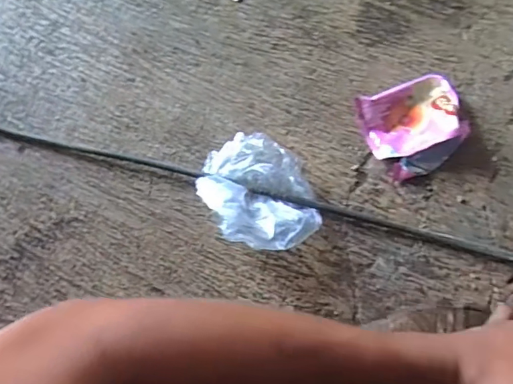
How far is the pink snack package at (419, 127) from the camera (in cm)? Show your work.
Edges: (370, 151), (467, 120)
True size: about 15.3 cm
Size in the image = sqrt((467 - 370)^2 + (151 - 120)^2) = 102 px
Focal length: about 460 px
Distance = focal length * true size / size in the image = 460 * 15.3 / 102 = 69.0 cm
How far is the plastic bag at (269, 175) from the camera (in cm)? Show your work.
Edges: (226, 142), (290, 248)
True size: about 17.5 cm
Size in the image = sqrt((290 - 226)^2 + (248 - 142)^2) = 124 px
Distance = focal length * true size / size in the image = 460 * 17.5 / 124 = 64.9 cm
